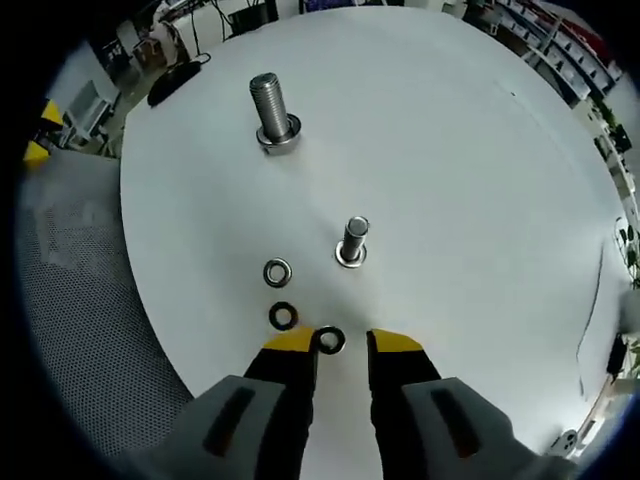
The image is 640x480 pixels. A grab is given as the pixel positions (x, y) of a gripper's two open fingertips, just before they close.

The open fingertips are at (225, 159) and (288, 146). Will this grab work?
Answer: No

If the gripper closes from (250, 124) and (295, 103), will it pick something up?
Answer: Yes

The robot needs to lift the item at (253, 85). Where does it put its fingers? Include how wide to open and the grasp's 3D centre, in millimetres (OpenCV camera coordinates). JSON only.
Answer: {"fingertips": [[246, 109], [301, 114]], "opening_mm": 47, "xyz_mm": [-44, -91, 126]}

